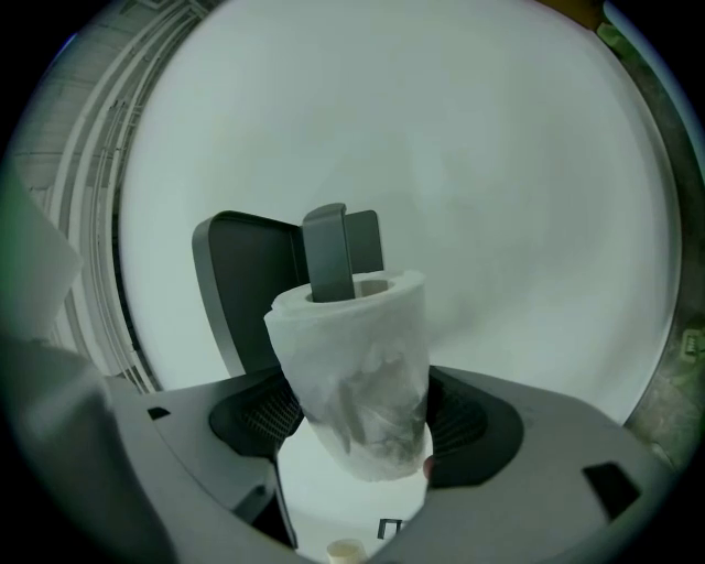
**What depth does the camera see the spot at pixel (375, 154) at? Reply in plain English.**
The range from the camera to the spot at pixel (375, 154) is 13 cm.

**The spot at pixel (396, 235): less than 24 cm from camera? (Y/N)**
Y.

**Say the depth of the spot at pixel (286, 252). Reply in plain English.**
Measured from the camera, the spot at pixel (286, 252) is 14 cm away.

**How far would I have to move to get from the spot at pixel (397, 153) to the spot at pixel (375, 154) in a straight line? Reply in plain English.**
Going straight from the spot at pixel (397, 153) to the spot at pixel (375, 154) covers 2 cm.

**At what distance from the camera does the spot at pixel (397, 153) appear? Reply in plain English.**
From where the picture was taken, the spot at pixel (397, 153) is about 13 cm away.

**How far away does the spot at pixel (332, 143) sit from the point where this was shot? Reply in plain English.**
In camera coordinates, the spot at pixel (332, 143) has a depth of 14 cm.

